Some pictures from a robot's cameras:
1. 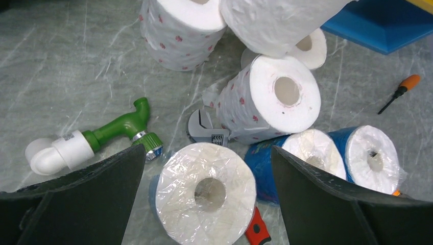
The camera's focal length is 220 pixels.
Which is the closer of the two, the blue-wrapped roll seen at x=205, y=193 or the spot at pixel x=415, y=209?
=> spot at pixel x=415, y=209
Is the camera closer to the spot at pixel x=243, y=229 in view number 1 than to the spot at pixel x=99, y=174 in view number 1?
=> No
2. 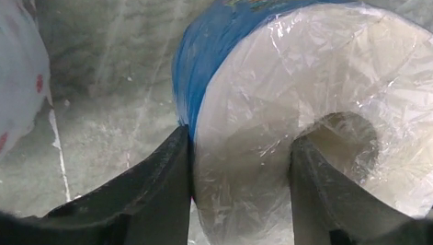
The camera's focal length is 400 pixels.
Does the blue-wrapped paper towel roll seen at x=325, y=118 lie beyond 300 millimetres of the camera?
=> No
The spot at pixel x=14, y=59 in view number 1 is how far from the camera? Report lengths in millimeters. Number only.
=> 282
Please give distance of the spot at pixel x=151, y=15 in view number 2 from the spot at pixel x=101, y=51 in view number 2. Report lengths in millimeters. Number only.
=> 34
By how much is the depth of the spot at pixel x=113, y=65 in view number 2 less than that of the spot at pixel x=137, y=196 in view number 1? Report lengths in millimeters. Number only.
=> 70
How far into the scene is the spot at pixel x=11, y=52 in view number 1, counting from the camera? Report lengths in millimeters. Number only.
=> 282
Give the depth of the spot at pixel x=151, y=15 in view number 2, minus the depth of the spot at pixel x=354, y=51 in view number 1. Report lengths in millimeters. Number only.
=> -317
